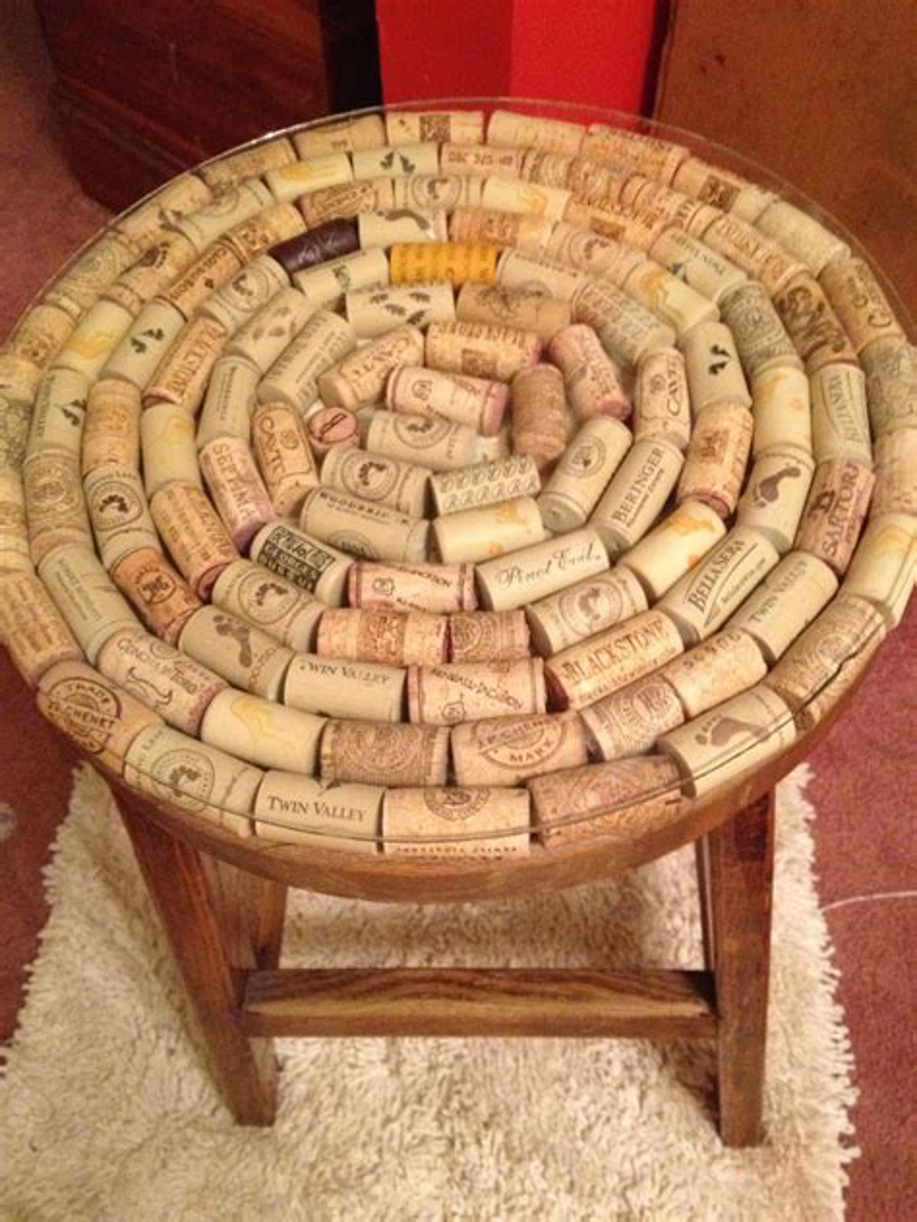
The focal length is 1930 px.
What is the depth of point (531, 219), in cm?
79.0
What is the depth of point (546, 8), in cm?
91.3
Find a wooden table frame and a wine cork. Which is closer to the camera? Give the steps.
Wooden table frame: pixel (469, 1002), depth ≈ 79.6 cm
Wine cork: pixel (606, 801), depth ≈ 63.7 cm
Depths: 63.7 < 79.6
Closer to the camera: wine cork
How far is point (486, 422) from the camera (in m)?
0.745
